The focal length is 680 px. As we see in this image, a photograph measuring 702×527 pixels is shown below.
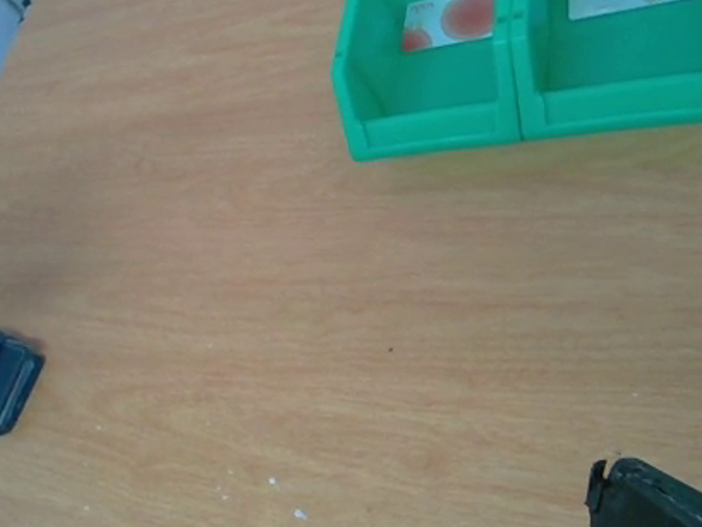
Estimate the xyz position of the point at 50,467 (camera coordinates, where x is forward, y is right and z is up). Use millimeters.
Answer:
(516, -240, -164)

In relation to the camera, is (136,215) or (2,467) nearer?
(2,467)

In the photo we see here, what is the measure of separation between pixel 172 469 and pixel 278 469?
8.7 cm

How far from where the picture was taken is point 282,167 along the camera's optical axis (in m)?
0.556

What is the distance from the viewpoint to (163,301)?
1.786ft

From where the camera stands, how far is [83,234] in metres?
0.621

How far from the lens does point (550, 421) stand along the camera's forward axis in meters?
0.394

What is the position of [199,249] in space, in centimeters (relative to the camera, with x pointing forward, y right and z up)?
(55.3, -12.6, 1.1)

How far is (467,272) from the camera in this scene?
1.485 ft

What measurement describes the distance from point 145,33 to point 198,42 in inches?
3.54

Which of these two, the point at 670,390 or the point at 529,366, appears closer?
the point at 670,390

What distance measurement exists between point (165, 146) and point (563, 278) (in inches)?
15.10

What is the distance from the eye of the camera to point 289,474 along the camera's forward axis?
43.9 centimetres

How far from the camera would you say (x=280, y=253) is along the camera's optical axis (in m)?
0.519

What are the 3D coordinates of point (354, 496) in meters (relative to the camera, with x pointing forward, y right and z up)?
(0.418, 0.001, -0.143)

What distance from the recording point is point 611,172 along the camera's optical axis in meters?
0.444

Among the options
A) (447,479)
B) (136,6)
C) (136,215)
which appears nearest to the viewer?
(447,479)

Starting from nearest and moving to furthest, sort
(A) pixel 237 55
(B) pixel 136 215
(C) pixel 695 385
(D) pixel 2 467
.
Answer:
(C) pixel 695 385
(D) pixel 2 467
(B) pixel 136 215
(A) pixel 237 55

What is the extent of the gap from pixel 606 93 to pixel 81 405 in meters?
0.445

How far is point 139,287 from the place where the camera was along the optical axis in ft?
1.843

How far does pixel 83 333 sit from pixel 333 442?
261 mm

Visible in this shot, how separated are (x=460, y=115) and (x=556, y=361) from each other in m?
0.165

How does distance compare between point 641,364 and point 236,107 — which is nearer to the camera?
point 641,364
